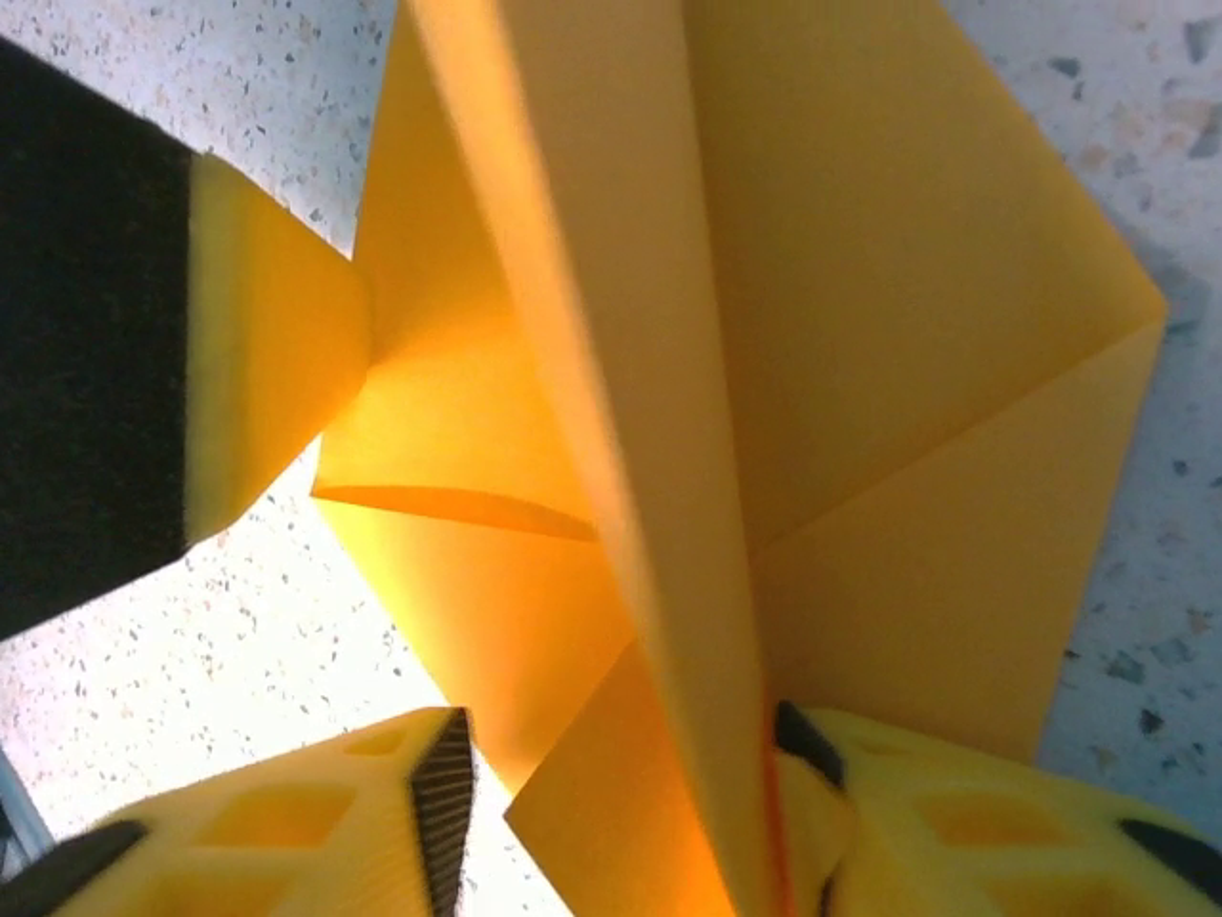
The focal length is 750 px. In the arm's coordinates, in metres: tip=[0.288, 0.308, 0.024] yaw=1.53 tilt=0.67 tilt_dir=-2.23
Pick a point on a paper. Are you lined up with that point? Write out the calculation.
Paper: pixel (879, 344)
Going straight down, the gripper lands at: (653, 723)
Gap right in the picture ≈ 0.026 m
Gap up in the picture ≈ 0.048 m
Picture right, in the arm's axes = (cos(yaw), sin(yaw)) = (cos(1.53), sin(1.53)) = (0.041, 0.999)
Picture up, in the arm's axes = (-sin(yaw), cos(yaw)) = (-0.999, 0.041)
Move = gap right × picture right + gap up × picture up = 0.026 × (0.041, 0.999) + 0.048 × (-0.999, 0.041) = (-0.047, 0.028) m
Goal = tip + move = (0.288, 0.308) + (-0.047, 0.028) = (0.241, 0.336) m
Length of the move = √((-0.047)² + 0.028²) = 0.055 m
Lined up (within 0.02 m)? 0.055 ≥ 0.02, so no
